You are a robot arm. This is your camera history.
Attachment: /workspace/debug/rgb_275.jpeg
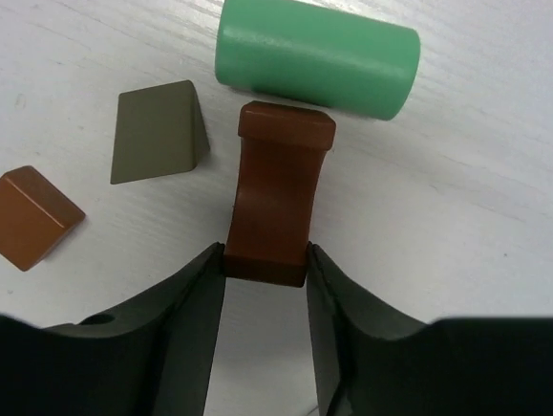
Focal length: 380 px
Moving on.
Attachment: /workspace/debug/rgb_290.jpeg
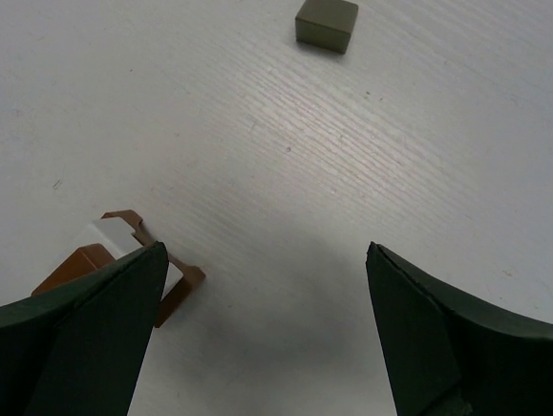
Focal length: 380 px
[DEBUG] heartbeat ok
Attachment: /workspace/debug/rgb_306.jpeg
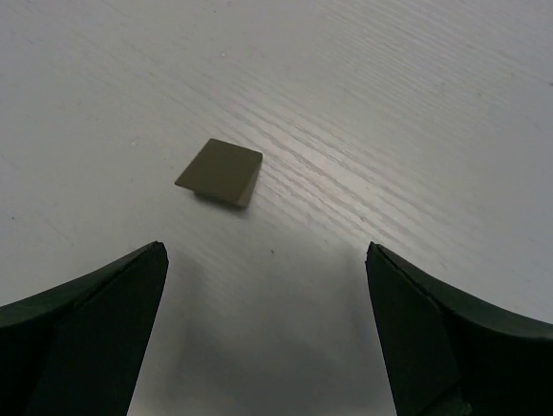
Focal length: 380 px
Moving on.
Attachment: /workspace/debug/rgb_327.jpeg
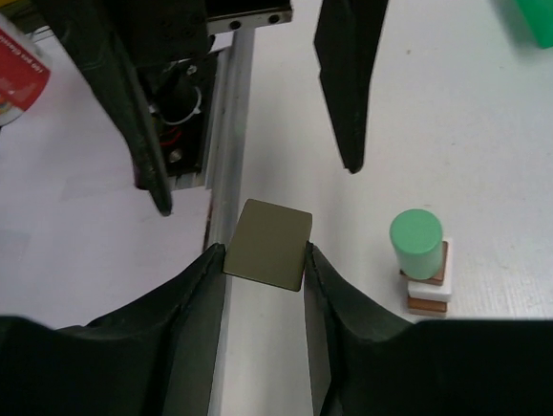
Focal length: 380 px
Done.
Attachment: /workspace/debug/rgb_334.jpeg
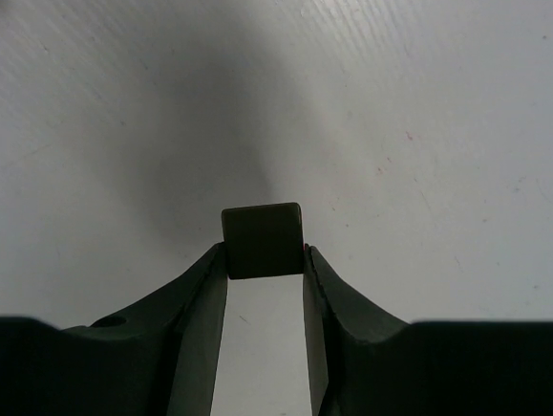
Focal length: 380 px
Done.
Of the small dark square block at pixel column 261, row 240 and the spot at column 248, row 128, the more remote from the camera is the spot at column 248, row 128.
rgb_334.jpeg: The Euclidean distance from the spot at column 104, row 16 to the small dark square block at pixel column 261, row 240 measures 10 centimetres.
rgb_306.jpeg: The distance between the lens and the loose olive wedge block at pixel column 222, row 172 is 17 centimetres.
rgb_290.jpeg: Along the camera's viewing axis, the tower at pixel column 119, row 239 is 17 centimetres out.
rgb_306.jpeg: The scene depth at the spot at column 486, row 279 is 17 centimetres.
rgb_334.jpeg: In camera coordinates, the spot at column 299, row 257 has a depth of 14 centimetres.
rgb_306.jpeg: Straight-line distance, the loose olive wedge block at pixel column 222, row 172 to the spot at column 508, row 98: 14 centimetres.
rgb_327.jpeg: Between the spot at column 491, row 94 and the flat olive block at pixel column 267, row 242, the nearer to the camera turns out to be the flat olive block at pixel column 267, row 242.
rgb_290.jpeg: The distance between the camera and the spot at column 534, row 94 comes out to 20 centimetres.
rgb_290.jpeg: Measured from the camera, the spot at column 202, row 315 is 22 centimetres away.
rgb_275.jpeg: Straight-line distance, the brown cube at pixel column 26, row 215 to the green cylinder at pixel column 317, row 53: 12 centimetres.
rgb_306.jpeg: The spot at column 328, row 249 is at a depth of 18 centimetres.
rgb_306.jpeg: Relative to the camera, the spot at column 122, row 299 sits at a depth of 11 centimetres.
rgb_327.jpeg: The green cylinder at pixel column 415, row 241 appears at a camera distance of 21 centimetres.
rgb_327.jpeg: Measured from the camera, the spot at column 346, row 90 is 16 centimetres away.
